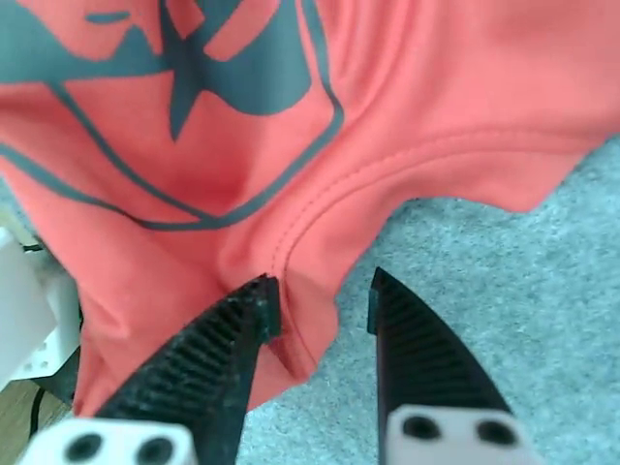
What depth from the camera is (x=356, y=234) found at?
12.7 cm

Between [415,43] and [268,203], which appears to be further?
[268,203]

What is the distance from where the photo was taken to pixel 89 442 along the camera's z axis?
7.5 cm

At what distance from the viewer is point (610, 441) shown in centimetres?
18.5

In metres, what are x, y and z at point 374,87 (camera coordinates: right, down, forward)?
(0.018, -0.036, 0.116)

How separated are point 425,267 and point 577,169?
0.06m

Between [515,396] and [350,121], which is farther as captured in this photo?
[515,396]

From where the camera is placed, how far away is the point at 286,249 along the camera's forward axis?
0.424 feet

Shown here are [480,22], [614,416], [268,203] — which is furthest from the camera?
[614,416]

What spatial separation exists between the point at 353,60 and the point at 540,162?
2.18 inches

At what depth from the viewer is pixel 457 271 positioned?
0.15 meters

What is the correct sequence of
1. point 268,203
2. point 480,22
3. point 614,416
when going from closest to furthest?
point 480,22 < point 268,203 < point 614,416

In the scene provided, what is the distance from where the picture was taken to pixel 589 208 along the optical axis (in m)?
0.14

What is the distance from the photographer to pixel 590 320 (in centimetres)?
15.8

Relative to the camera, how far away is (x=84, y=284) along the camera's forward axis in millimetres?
113

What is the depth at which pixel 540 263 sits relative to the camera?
15.0cm

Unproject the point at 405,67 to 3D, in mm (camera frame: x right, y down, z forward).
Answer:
(25, -40, 110)

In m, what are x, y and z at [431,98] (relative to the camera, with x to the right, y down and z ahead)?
(0.032, -0.032, 0.112)

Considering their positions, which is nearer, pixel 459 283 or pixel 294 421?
pixel 459 283

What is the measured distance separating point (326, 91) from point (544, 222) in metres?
0.08

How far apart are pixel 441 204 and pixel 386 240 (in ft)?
0.07

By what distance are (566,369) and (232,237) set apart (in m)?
0.14

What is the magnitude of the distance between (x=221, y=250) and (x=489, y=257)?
9.0 centimetres
